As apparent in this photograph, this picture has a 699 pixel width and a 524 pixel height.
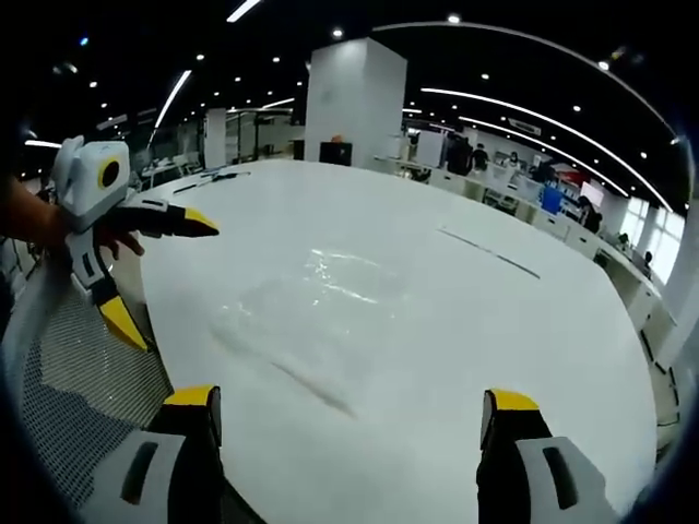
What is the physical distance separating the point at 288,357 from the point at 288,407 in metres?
0.055

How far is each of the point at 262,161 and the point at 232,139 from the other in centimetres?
441.8

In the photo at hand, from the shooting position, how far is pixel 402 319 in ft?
0.894

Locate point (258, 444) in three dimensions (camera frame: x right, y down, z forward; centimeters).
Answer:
(-7.2, 13.0, 13.5)

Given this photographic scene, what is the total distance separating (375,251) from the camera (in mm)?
410

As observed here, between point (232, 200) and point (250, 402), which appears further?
point (232, 200)

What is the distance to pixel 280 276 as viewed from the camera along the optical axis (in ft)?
1.054

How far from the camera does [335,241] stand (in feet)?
1.406

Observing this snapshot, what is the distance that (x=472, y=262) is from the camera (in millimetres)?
419

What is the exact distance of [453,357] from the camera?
0.226 m

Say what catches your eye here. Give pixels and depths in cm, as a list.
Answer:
- white pillar (350, 104): 232.6 cm

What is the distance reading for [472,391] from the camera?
18.9 cm

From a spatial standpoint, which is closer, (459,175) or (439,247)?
(439,247)

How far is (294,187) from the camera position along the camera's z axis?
0.796m

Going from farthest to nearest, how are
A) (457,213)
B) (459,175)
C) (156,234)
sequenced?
1. (459,175)
2. (457,213)
3. (156,234)

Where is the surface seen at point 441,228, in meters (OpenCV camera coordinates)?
(0.237, -0.130, 0.557)

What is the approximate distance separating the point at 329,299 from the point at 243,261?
0.546ft

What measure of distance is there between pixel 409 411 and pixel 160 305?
332 millimetres
